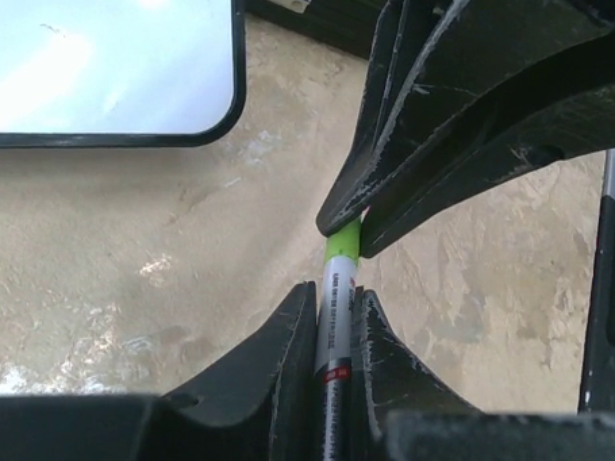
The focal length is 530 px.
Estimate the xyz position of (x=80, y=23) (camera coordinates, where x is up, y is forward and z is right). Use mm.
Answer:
(78, 206, -85)

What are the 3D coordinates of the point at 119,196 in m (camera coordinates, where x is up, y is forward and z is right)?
(0.015, 0.241, -0.082)

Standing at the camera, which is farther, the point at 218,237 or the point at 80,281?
the point at 218,237

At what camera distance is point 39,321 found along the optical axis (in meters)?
0.206

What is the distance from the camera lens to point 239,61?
0.233 metres

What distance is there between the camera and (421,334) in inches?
10.45

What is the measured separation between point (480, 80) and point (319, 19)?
0.783ft

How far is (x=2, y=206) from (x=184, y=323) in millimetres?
85

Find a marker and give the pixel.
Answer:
(335,329)

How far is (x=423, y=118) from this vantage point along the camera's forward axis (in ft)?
0.418

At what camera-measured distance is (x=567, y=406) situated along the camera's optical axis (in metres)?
0.279

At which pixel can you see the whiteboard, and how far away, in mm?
(60,26), 203 mm

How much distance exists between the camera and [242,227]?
0.842 ft

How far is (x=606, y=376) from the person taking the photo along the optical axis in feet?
0.966

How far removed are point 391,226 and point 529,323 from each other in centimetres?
17.8

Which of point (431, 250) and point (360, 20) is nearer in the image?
point (431, 250)

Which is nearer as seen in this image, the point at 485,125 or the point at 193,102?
the point at 485,125

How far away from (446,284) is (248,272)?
112 millimetres

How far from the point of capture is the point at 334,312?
13.6cm
